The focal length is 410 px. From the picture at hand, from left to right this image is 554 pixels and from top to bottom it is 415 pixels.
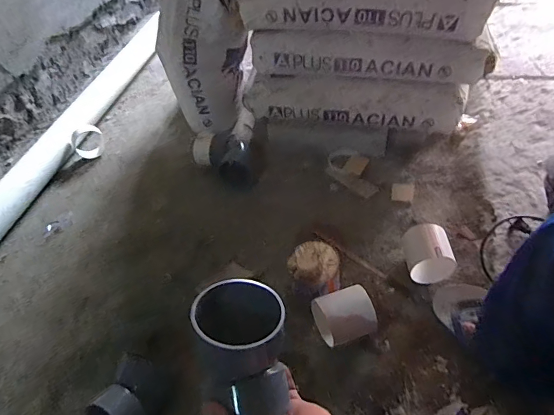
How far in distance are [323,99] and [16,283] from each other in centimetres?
87.5

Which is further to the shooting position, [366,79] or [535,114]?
[535,114]

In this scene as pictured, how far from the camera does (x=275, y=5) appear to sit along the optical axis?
96.1 centimetres

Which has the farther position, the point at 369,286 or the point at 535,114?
the point at 535,114

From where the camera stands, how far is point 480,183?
1015mm

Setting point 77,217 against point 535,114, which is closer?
point 77,217

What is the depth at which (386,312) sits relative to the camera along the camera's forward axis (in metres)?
0.813

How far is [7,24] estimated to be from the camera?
1322 mm

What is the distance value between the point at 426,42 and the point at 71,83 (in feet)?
4.520

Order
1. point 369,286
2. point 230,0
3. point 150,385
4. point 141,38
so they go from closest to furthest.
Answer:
1. point 150,385
2. point 369,286
3. point 230,0
4. point 141,38

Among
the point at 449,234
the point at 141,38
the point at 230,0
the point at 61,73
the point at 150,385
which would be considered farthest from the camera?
the point at 141,38

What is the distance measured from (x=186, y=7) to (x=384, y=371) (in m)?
0.998

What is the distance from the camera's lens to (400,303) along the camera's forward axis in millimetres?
830

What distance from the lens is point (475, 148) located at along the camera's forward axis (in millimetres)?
1115

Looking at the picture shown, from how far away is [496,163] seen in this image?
1047 millimetres

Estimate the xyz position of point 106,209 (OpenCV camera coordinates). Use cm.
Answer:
(-46.3, 0.7, 110.7)

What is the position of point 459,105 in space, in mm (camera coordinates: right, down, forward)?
(461, -258, 1033)

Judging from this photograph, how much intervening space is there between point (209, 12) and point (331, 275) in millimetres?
779

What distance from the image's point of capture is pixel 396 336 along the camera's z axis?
2.539ft

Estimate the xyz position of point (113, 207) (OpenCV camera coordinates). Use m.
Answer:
(-0.447, 0.001, 1.114)

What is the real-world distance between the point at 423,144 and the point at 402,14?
0.392 meters

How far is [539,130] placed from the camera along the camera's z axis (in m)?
1.143

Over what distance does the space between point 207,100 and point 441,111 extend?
0.661 m
